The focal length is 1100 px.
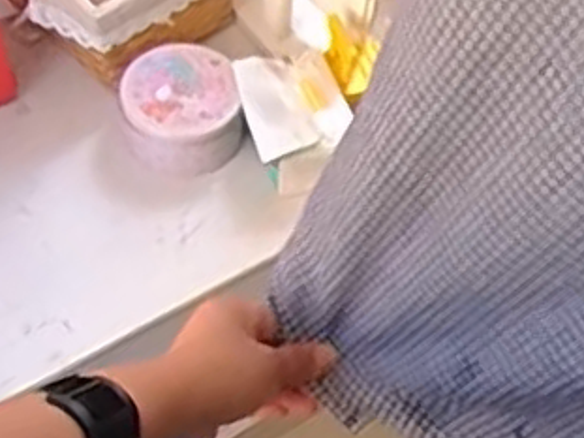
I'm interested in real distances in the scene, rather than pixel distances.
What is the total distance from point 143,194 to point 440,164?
66.8cm

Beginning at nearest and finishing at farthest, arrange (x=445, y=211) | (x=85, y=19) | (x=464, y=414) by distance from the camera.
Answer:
(x=445, y=211) → (x=464, y=414) → (x=85, y=19)

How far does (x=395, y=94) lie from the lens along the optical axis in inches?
21.01

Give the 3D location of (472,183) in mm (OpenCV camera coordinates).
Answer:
(84, -17, 520)

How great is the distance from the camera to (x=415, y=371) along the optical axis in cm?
60.5

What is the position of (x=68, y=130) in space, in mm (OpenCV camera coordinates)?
(-245, -96, 1196)

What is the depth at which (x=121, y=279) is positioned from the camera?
1.139 metres

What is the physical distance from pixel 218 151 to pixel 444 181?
2.139 ft

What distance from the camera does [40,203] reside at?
1166mm

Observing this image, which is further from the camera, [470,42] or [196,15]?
[196,15]

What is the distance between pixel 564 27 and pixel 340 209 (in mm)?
187

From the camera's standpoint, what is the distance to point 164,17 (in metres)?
1.197

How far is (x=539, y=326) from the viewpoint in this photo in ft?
1.721

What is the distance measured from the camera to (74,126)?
47.16 inches

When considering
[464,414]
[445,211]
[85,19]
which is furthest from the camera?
[85,19]

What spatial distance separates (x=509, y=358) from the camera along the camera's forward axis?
0.545 m

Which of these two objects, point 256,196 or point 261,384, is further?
point 256,196

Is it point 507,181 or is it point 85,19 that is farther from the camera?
point 85,19

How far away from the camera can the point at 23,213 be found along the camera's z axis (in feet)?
3.810

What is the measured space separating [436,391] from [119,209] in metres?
0.628

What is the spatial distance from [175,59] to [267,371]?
0.646 m

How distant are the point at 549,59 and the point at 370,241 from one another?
164 millimetres

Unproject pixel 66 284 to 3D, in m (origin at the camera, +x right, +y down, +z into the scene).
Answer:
(-0.235, 0.069, 1.132)
